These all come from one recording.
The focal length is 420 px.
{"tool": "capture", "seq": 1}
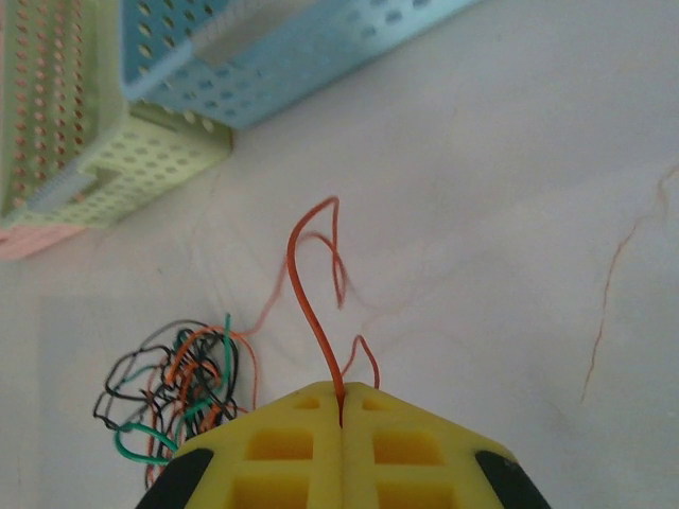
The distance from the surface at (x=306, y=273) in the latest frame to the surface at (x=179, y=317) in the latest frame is 129 millimeters.
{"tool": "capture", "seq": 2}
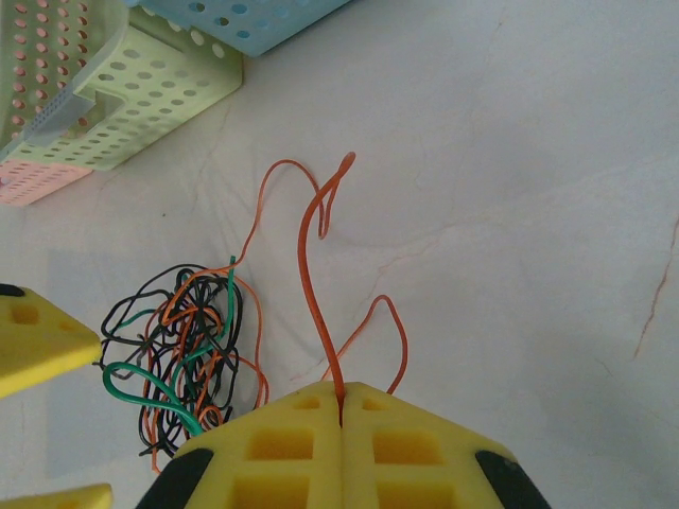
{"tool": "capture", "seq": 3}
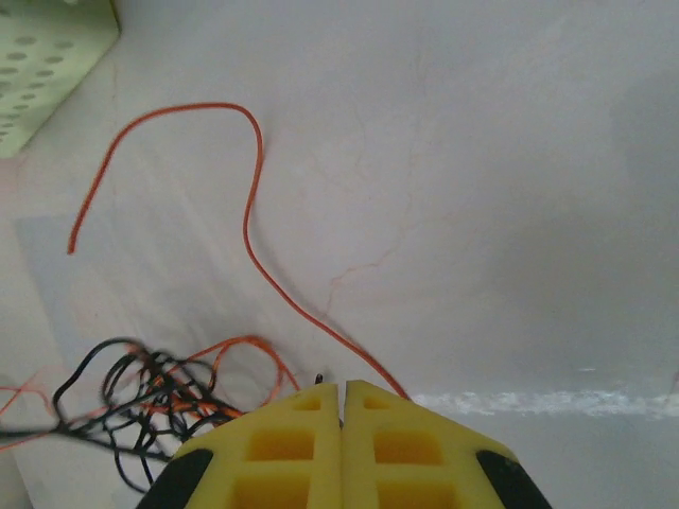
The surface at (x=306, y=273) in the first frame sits 249 millimeters from the camera.
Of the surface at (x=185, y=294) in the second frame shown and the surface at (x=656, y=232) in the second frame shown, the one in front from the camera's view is the surface at (x=656, y=232) in the second frame shown.
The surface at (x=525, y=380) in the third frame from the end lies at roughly 172 millimeters from the camera.
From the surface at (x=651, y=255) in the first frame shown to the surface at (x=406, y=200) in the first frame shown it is 105 millimeters.
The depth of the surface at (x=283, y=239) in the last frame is 168 millimeters.
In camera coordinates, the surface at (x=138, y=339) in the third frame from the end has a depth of 350 millimeters.
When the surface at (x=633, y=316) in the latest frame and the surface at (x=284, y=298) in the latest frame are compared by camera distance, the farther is the surface at (x=284, y=298) in the latest frame.
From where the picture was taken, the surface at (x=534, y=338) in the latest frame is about 118 millimeters away.
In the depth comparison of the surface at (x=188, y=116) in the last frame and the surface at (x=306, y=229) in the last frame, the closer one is the surface at (x=306, y=229) in the last frame.
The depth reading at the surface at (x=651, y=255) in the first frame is 151 millimeters.
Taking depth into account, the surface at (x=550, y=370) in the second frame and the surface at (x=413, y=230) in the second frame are 79 millimeters apart.
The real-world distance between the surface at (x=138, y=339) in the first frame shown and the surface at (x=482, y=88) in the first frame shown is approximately 319 millimeters.
